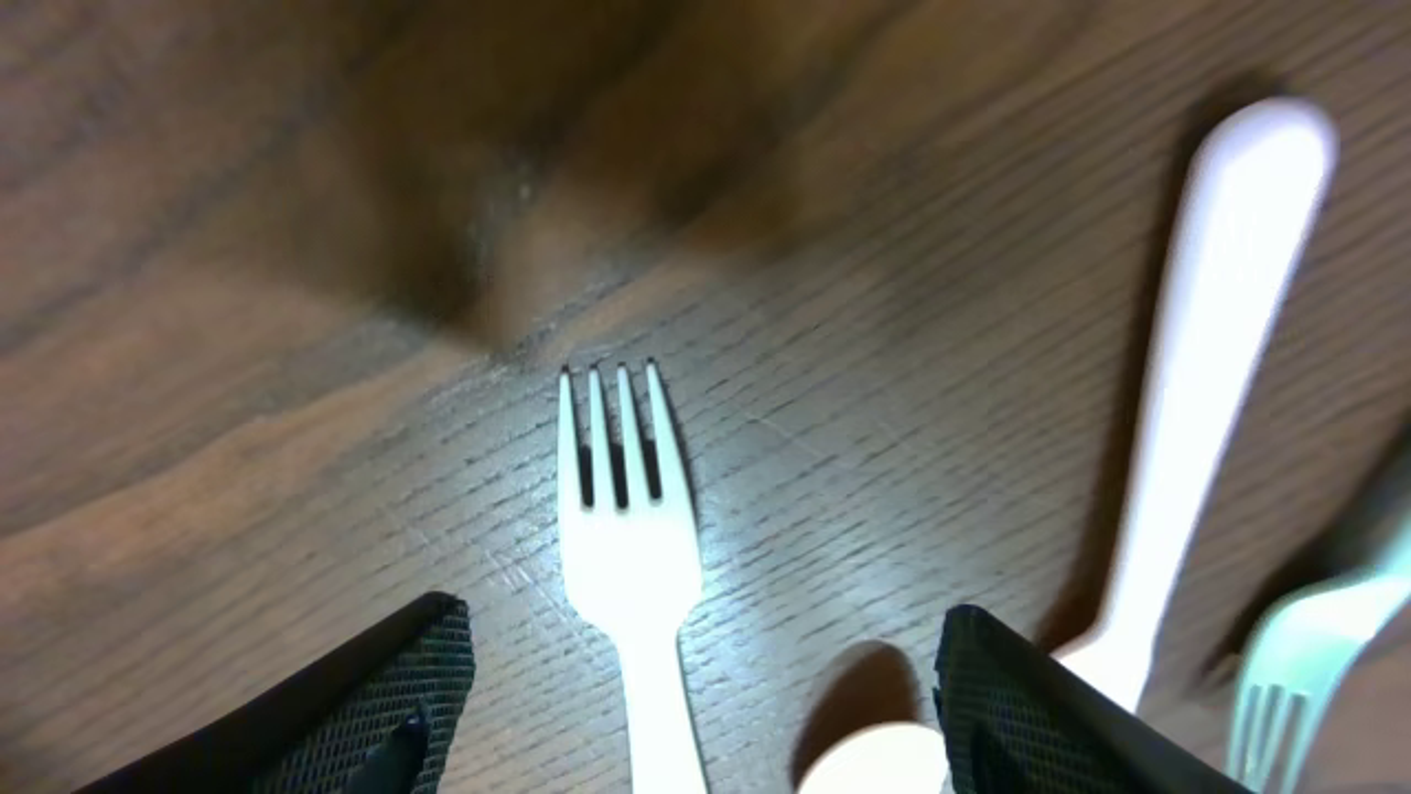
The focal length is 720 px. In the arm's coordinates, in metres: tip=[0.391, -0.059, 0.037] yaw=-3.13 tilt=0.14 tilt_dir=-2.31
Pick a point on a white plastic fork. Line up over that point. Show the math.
White plastic fork: at (629, 541)
Going straight down, the gripper lands at: (676, 495)
Gap right in the picture ≈ -0.009 m
Gap up in the picture ≈ -0.011 m
Picture right, in the arm's axes = (cos(yaw), sin(yaw)) = (cos(-3.13), sin(-3.13)) = (-1.000, -0.012)
Picture up, in the arm's axes = (-sin(yaw), cos(yaw)) = (0.012, -1.000)
Move = gap right × picture right + gap up × picture up = -0.009 × (-1.000, -0.012) + (-0.011) × (0.012, -1.000) = (0.009, 0.011) m
New position = tip + move = (0.391, -0.059) + (0.009, 0.011) = (0.400, -0.048) m
Length of the move = √(0.009² + 0.011²) = 0.014 m
Lined up before the move (within 0.02 m)? 0.014 < 0.02, so yes
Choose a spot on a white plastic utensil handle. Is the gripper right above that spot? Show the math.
White plastic utensil handle: at (1202, 398)
Going straight down, the gripper lands at: (676, 495)
Gap right in the picture ≈ 0.101 m
Gap up in the picture ≈ 0.019 m
Picture right, in the arm's axes = (cos(yaw), sin(yaw)) = (cos(-3.13), sin(-3.13)) = (-1.000, -0.012)
Picture up, in the arm's axes = (-sin(yaw), cos(yaw)) = (0.012, -1.000)
Move = gap right × picture right + gap up × picture up = 0.101 × (-1.000, -0.012) + 0.019 × (0.012, -1.000) = (-0.101, -0.020) m
New position = tip + move = (0.391, -0.059) + (-0.101, -0.020) = (0.290, -0.079) m
Length of the move = √((-0.101)² + (-0.020)²) = 0.103 m
Lined up (within 0.02 m)? 0.103 ≥ 0.02, so no
